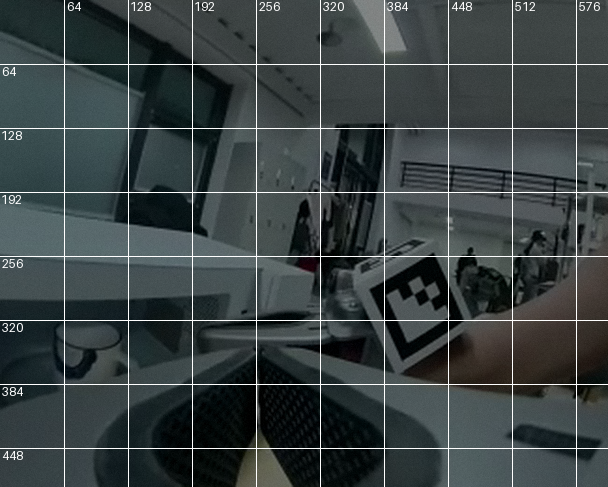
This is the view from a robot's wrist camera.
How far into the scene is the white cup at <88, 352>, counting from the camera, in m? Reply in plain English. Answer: Around 0.24 meters.
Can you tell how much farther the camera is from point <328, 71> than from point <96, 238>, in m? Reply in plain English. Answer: Roughly 2.72 meters farther from the camera.
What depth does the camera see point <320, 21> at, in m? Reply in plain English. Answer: Depth: 2.12 meters.
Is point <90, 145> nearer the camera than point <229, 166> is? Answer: Yes.
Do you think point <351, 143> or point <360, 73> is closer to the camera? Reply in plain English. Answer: Point <360, 73> sits closer.
